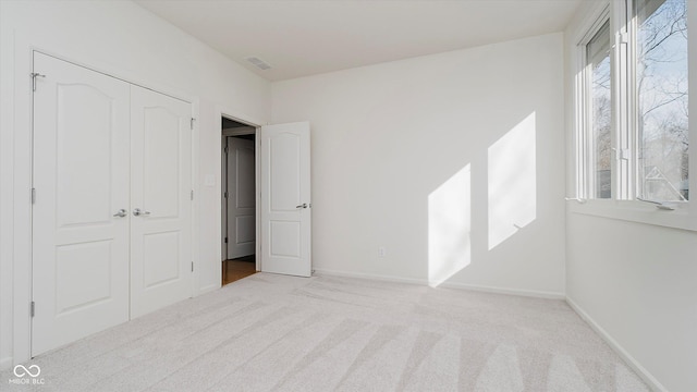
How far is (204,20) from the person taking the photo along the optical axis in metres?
3.04

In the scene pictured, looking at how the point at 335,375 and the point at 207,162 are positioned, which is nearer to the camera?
the point at 335,375

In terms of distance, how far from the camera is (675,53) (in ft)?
5.57

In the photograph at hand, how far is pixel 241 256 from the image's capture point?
577cm

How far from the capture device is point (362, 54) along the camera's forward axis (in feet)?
12.5

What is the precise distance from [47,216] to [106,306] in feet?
2.82

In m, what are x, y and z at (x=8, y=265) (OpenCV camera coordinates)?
(-2.20, 0.45, 2.00)

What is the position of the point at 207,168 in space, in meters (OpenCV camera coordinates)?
(-1.62, -0.32, 3.56)

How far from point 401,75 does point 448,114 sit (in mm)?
797

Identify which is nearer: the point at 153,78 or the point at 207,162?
the point at 153,78

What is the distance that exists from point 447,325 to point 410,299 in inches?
26.5

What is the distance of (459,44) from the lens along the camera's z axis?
3.54 m

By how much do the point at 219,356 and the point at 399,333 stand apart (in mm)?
1328

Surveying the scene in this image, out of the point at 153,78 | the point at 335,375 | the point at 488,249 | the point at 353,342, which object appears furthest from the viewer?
the point at 488,249

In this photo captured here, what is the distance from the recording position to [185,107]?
327cm

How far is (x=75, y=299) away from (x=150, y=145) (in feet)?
4.61

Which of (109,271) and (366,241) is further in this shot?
(366,241)

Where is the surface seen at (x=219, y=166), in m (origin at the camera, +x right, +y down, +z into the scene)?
(-1.55, -0.36, 3.73)

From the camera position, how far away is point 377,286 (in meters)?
3.76

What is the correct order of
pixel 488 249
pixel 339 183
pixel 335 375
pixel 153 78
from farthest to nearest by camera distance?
pixel 339 183 > pixel 488 249 > pixel 153 78 > pixel 335 375

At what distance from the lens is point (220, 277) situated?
3711 mm

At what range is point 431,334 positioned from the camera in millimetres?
2449

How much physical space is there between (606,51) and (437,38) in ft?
5.03
